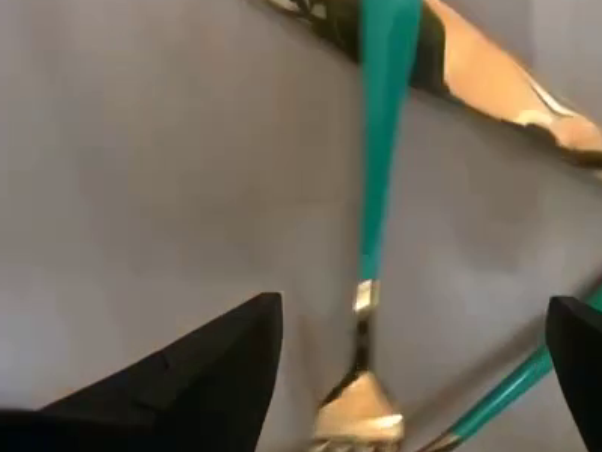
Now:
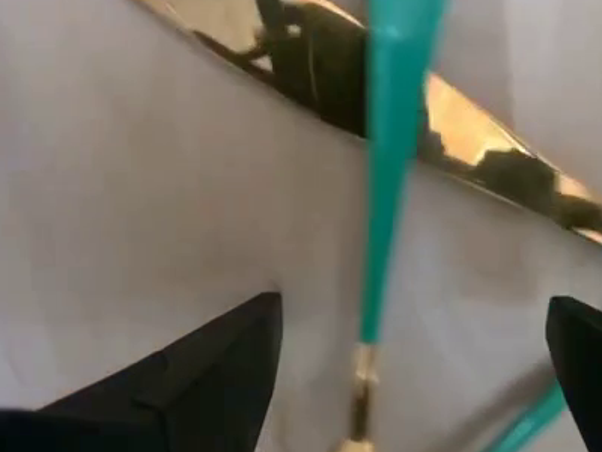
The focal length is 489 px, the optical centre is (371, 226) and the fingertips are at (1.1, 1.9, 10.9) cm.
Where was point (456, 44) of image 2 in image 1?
out of view
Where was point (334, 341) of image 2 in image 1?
[337, 274]
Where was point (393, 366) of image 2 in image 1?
[394, 291]
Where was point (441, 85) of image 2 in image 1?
[464, 27]
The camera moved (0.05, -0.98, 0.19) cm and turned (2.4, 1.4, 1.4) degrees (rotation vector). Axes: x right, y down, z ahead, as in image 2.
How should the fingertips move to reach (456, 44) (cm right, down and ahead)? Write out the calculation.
Same point in image 1: out of view, so can't triangulate
Depth by eye: about 9.9 cm
Right of the camera = (x - centre x) * depth / focal length = (456 - 371) * 9.9 / 489 = 1.7 cm
Down from the camera = (y - centre y) * depth / focal length = (44 - 226) * 9.9 / 489 = -3.7 cm
From the fingertips = (right, down, depth) - fingertips = (1.7, -3.7, 9.9) - (1.1, 1.9, 10.9) = (0.6, -5.6, -1.0) cm
Between the fingers? no
